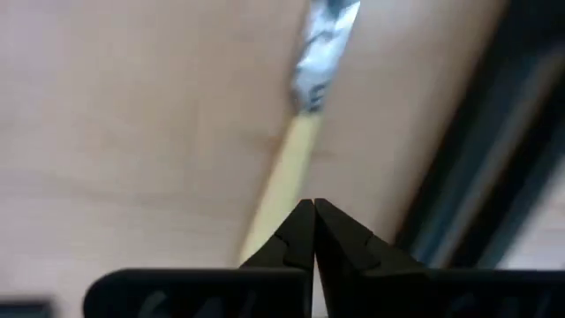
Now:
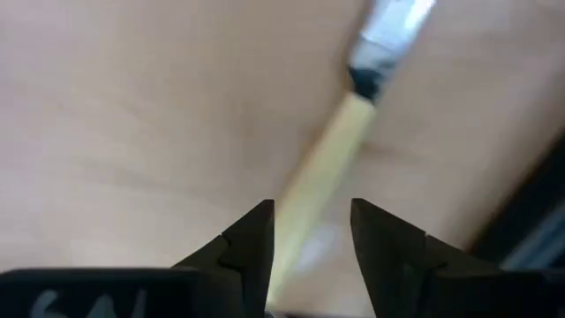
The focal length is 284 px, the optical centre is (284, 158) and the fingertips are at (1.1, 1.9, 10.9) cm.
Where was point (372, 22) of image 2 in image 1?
[304, 55]
